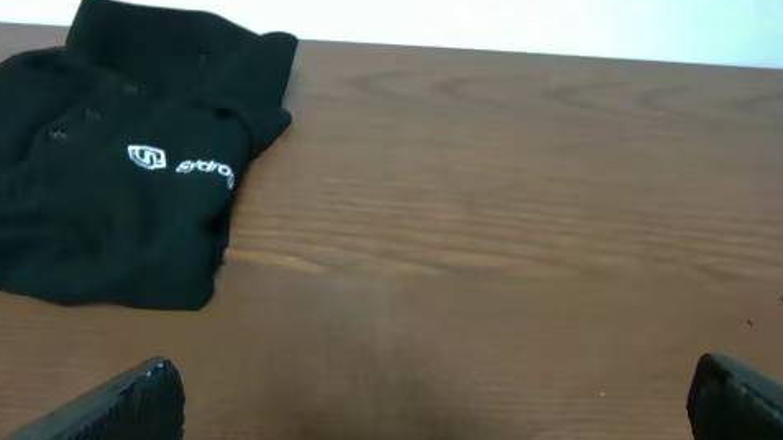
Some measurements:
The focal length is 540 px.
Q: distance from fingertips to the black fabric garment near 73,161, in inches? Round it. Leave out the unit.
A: 13
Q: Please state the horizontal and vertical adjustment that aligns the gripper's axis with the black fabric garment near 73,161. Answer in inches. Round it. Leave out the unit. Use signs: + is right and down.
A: [-8, 2]
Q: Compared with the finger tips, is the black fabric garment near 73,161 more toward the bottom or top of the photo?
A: top
